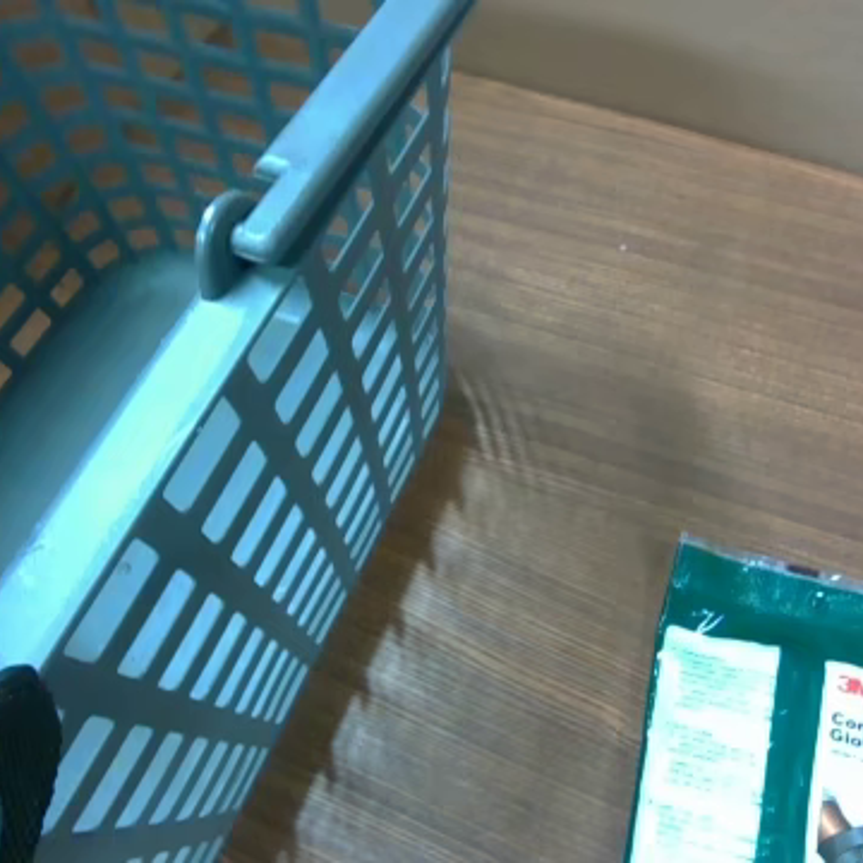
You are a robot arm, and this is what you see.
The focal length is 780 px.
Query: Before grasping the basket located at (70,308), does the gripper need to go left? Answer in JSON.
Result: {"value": true}
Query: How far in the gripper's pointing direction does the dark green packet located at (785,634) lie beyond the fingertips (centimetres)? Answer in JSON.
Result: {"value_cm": 21.7}
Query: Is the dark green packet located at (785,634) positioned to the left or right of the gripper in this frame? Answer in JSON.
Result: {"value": "right"}
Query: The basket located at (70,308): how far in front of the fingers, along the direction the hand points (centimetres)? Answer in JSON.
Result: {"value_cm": 37.2}
